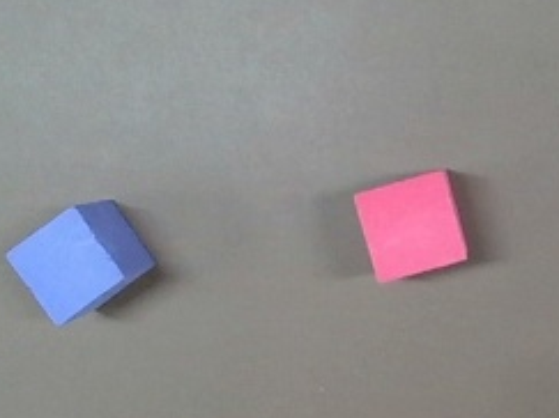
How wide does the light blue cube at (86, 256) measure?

7.8 cm

